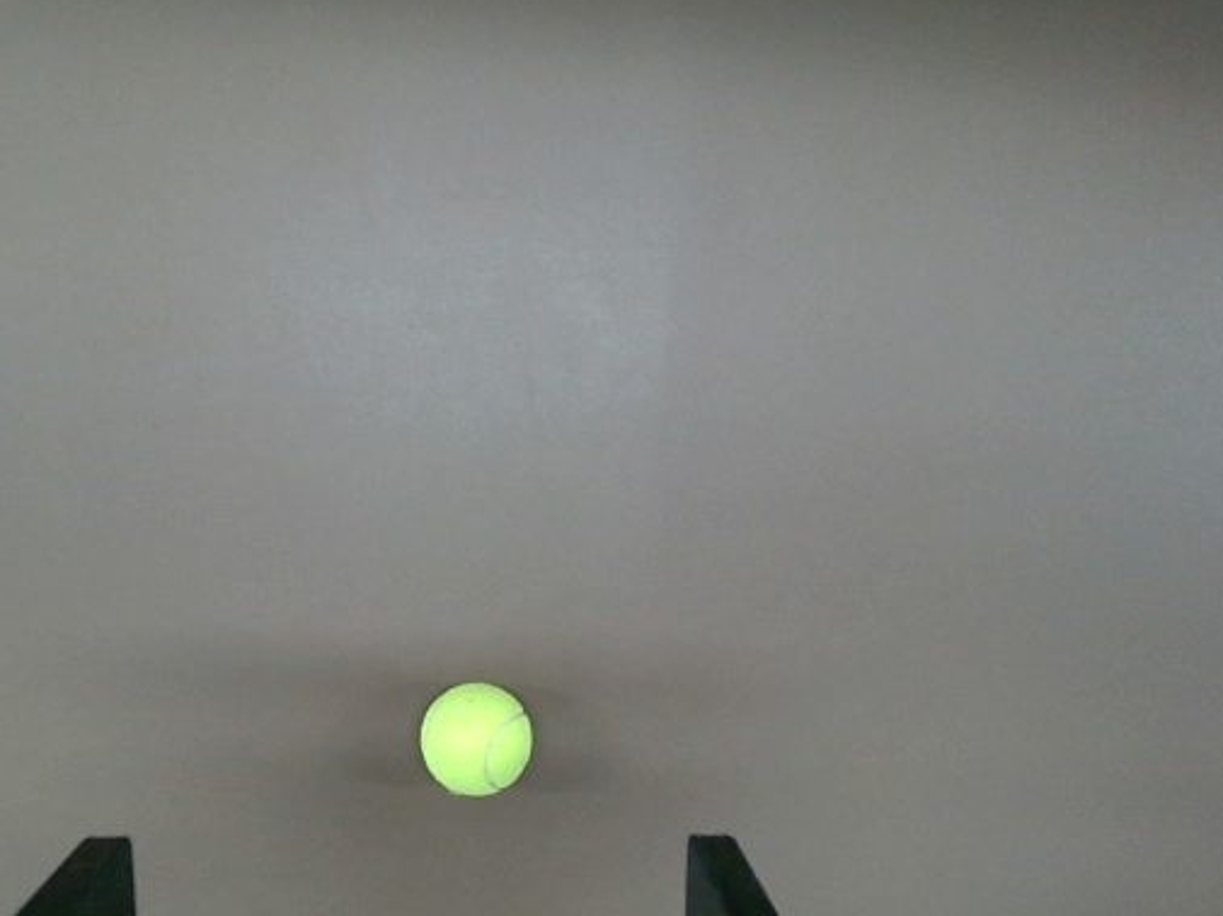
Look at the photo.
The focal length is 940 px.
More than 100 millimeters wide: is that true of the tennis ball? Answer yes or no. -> no
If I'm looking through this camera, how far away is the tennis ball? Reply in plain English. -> It's roughly 526 millimeters from the lens.
